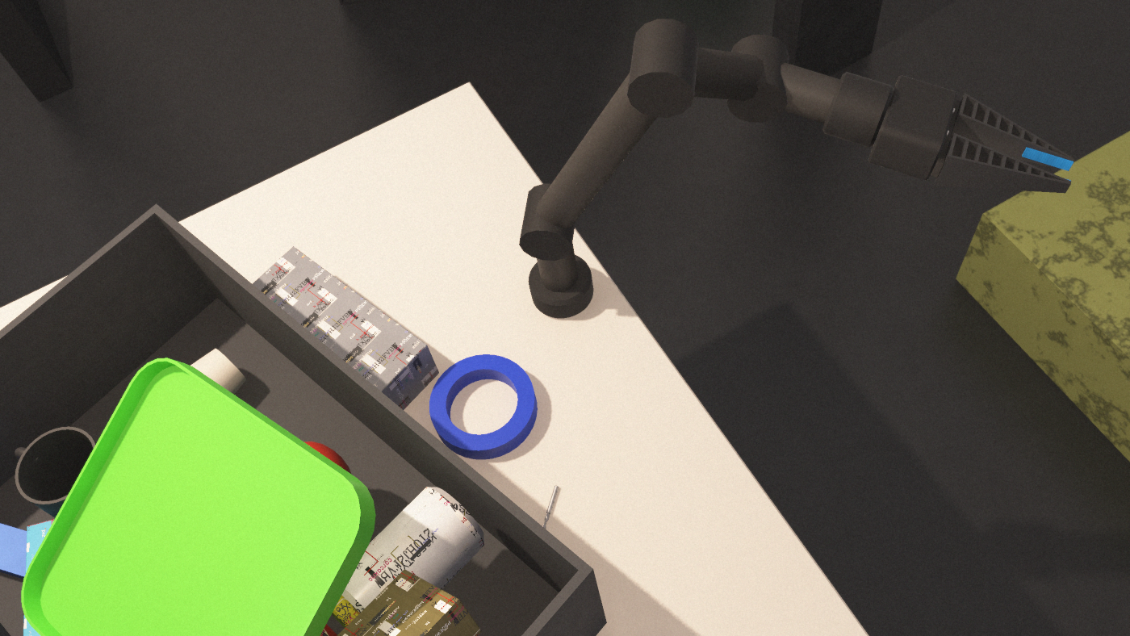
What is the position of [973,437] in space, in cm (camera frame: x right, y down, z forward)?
(77.2, 22.7, 195.3)

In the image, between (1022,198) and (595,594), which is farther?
(1022,198)

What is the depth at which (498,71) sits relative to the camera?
2.558 metres

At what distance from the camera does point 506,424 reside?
106.3cm

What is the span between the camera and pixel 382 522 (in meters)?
1.045

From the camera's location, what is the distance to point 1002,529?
1.861m

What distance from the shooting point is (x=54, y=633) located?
0.888 m

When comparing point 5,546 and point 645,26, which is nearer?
point 645,26

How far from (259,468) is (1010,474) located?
4.979ft

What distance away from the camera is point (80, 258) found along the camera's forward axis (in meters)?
2.388

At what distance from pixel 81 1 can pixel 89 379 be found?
6.987ft

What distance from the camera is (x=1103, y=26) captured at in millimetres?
2438

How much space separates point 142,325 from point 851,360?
1390 mm

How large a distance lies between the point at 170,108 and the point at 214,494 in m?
1.995

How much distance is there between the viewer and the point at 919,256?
2.168 m

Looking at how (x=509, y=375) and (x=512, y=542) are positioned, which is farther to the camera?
(x=509, y=375)

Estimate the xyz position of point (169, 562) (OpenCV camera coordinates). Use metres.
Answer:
(-0.332, 0.205, 0.865)

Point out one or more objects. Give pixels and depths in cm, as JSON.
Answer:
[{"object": "jar", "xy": [415, 549], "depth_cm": 88.0}]
